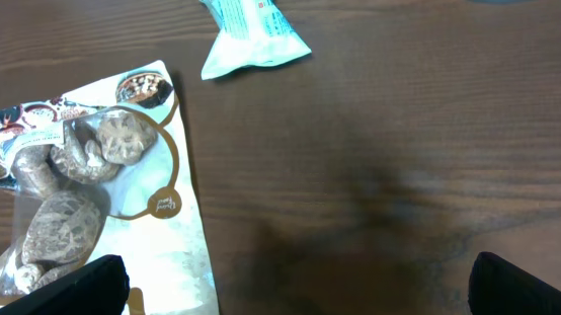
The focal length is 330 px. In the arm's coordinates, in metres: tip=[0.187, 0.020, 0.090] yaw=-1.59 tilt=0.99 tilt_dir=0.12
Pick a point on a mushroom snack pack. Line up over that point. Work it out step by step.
Mushroom snack pack: pixel (82, 151)
Going straight down, the gripper lands at: (317, 309)
Error right in the image ≈ -0.154 m
Error up in the image ≈ 0.097 m
Image right, in the arm's axes = (cos(yaw), sin(yaw)) = (cos(-1.59), sin(-1.59)) = (-0.019, -1.000)
Image up, in the arm's axes = (-sin(yaw), cos(yaw)) = (1.000, -0.019)
Move = error right × image right + error up × image up = -0.154 × (-0.019, -1.000) + 0.097 × (1.000, -0.019) = (0.100, 0.152) m
Goal = tip + move = (0.187, 0.020) + (0.100, 0.152) = (0.287, 0.172) m
Length of the move = √(0.100² + 0.152²) = 0.182 m
Already lined up (within 0.02 m)? 0.182 ≥ 0.02, so no
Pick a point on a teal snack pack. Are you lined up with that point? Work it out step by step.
Teal snack pack: pixel (257, 41)
Going straight down, the gripper lands at: (317, 309)
Error right in the image ≈ -0.035 m
Error up in the image ≈ 0.188 m
Image right, in the arm's axes = (cos(yaw), sin(yaw)) = (cos(-1.59), sin(-1.59)) = (-0.019, -1.000)
Image up, in the arm's axes = (-sin(yaw), cos(yaw)) = (1.000, -0.019)
Move = error right × image right + error up × image up = -0.035 × (-0.019, -1.000) + 0.188 × (1.000, -0.019) = (0.189, 0.031) m
Goal = tip + move = (0.187, 0.020) + (0.189, 0.031) = (0.376, 0.051) m
Length of the move = √(0.189² + 0.031²) = 0.192 m
Lined up (within 0.02 m)? 0.192 ≥ 0.02, so no
